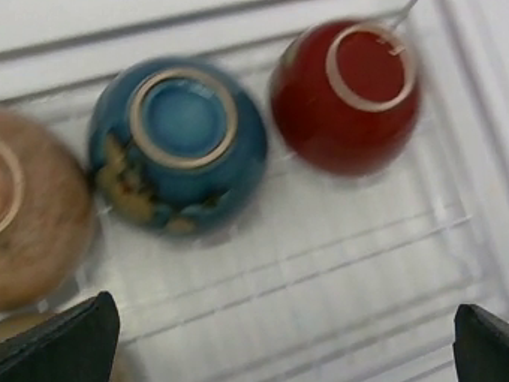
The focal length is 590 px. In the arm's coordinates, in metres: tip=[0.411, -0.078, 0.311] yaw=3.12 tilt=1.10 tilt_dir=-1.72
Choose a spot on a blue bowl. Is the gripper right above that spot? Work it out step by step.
Blue bowl: at (178, 135)
Spot straight below the gripper: (206, 346)
Error right in the image ≈ -0.030 m
Error up in the image ≈ 0.118 m
Image right, in the arm's axes = (cos(yaw), sin(yaw)) = (cos(3.12), sin(3.12)) = (-1.000, 0.022)
Image up, in the arm's axes = (-sin(yaw), cos(yaw)) = (-0.022, -1.000)
Move = error right × image right + error up × image up = -0.030 × (-1.000, 0.022) + 0.118 × (-0.022, -1.000) = (0.027, -0.119) m
Target = tip + move = (0.411, -0.078) + (0.027, -0.119) = (0.438, -0.197) m
Length of the move = √(0.027² + (-0.119)²) = 0.122 m
Lined up (within 0.02 m)? 0.122 ≥ 0.02, so no
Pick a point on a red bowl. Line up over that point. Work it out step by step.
Red bowl: at (345, 84)
Spot straight below the gripper: (206, 346)
Error right in the image ≈ 0.073 m
Error up in the image ≈ 0.166 m
Image right, in the arm's axes = (cos(yaw), sin(yaw)) = (cos(3.12), sin(3.12)) = (-1.000, 0.022)
Image up, in the arm's axes = (-sin(yaw), cos(yaw)) = (-0.022, -1.000)
Move = error right × image right + error up × image up = 0.073 × (-1.000, 0.022) + 0.166 × (-0.022, -1.000) = (-0.077, -0.164) m
Target = tip + move = (0.411, -0.078) + (-0.077, -0.164) = (0.334, -0.242) m
Length of the move = √((-0.077)² + (-0.164)²) = 0.181 m
Lined up to begin with (within 0.02 m)? 0.181 ≥ 0.02, so no
